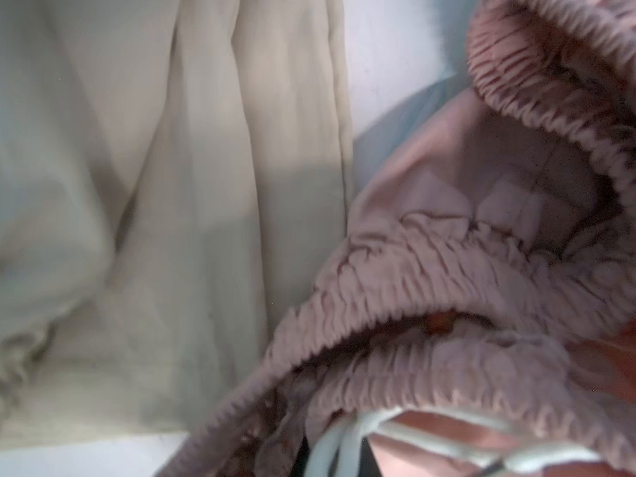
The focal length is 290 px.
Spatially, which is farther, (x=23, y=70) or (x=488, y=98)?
(x=488, y=98)

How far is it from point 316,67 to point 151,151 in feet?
0.218

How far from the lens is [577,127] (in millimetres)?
88

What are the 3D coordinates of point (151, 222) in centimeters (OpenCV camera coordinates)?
(-6.2, -0.5, 11.2)

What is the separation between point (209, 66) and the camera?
0.105m

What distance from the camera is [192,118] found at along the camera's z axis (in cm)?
10.6

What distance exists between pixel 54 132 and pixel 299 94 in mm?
74

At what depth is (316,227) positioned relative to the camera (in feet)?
0.382

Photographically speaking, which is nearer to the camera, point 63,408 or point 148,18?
point 148,18

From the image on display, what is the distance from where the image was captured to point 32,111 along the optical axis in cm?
8.3

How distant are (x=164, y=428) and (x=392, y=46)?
0.170 m

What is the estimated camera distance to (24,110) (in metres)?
0.082

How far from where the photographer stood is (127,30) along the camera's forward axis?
0.092 m

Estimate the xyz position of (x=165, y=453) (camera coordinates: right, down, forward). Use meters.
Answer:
(-0.066, 0.087, 0.121)

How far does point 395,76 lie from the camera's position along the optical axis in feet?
0.379

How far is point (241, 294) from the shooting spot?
10.8cm

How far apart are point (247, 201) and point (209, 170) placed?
1.6 centimetres

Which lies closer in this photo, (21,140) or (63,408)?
(21,140)

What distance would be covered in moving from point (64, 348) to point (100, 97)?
0.088 meters

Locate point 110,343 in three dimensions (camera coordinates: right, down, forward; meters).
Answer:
(-0.081, 0.039, 0.115)

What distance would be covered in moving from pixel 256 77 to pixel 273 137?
0.068ft
